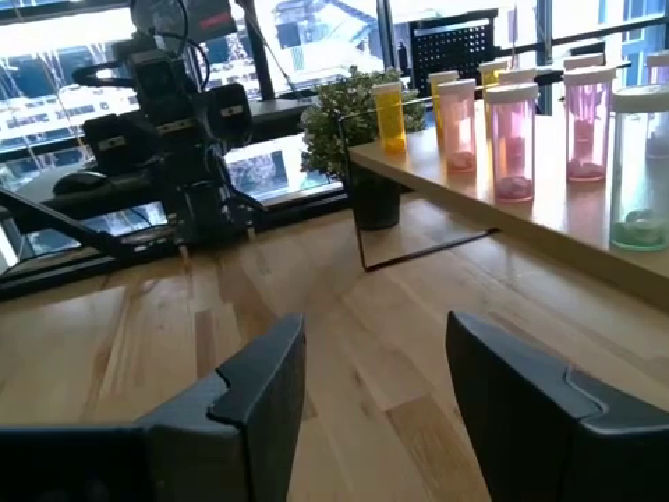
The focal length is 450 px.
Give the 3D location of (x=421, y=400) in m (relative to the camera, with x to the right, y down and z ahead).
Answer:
(0.065, 0.111, 0.333)

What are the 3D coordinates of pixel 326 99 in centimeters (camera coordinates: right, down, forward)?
(-1.0, -19.9, 59.5)

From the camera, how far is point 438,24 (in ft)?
8.238

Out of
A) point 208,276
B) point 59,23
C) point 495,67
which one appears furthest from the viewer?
point 59,23

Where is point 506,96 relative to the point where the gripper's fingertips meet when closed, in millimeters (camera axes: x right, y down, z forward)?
(78, -100, 126)

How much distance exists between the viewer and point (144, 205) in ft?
3.407

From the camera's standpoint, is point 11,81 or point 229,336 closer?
point 229,336

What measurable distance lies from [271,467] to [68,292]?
692mm

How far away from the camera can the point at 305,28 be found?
337.3 cm

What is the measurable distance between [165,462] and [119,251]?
733mm

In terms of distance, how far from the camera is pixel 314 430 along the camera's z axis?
32.6cm

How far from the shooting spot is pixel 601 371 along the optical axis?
327mm

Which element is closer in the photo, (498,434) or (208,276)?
(498,434)

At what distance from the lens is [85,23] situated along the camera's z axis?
306.5 centimetres

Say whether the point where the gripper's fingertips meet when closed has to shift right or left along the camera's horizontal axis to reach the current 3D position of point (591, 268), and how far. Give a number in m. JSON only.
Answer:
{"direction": "right", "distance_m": 0.100}

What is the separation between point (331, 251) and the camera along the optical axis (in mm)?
619

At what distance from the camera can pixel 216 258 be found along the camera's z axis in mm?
672

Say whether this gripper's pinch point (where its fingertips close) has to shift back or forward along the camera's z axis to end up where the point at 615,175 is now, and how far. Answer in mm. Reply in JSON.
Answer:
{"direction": "forward", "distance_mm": 73}

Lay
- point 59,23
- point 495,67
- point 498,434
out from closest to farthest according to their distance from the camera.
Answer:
1. point 498,434
2. point 495,67
3. point 59,23

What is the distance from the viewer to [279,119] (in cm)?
108.8

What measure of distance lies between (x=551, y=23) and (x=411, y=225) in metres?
4.088

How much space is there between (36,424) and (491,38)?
9.225 ft

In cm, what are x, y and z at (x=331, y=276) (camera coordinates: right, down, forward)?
(-0.4, 3.2, 55.1)

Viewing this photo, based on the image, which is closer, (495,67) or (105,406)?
(105,406)

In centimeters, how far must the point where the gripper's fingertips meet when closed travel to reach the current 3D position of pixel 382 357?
29.2

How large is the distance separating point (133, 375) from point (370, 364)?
22.9cm

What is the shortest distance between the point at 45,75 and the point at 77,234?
123.33 inches
